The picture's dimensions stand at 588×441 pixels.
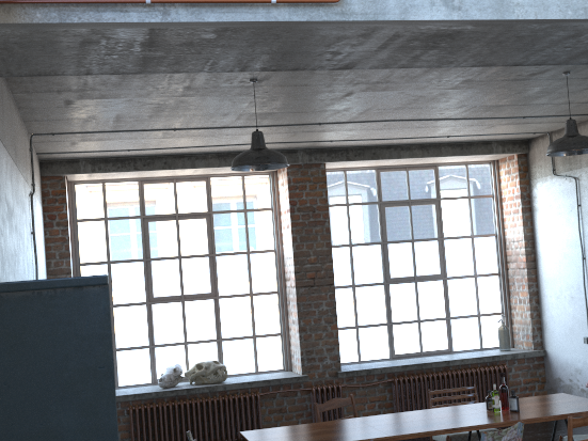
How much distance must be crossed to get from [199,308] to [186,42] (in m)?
8.95

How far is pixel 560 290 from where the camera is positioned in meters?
13.0

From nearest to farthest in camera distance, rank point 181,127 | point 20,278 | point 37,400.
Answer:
point 37,400 → point 20,278 → point 181,127

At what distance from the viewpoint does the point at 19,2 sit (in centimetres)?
418

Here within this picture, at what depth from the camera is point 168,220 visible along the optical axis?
43.9 feet

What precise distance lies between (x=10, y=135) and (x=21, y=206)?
0.99 meters

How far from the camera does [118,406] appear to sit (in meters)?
12.3

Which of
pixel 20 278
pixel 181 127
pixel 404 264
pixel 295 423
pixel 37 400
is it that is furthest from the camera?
pixel 404 264

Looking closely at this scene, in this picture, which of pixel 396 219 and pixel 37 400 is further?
pixel 396 219

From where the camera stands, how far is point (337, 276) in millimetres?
13828

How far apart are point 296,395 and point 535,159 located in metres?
4.78

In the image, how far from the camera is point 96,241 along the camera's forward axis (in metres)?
13.2

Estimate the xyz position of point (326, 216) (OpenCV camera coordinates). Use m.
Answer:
(0.44, -0.06, 13.05)

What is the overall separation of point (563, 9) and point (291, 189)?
27.4 ft

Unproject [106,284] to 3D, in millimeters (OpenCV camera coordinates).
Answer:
(-719, 246, 3672)

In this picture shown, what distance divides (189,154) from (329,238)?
87.4 inches

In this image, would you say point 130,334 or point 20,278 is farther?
point 130,334

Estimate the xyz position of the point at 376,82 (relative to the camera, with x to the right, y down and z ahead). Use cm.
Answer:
(75, -125, 857)

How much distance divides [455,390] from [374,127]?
341cm

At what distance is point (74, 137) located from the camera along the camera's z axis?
1052 centimetres

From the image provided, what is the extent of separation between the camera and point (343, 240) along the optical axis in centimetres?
1388

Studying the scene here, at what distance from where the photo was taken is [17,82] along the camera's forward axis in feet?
24.9
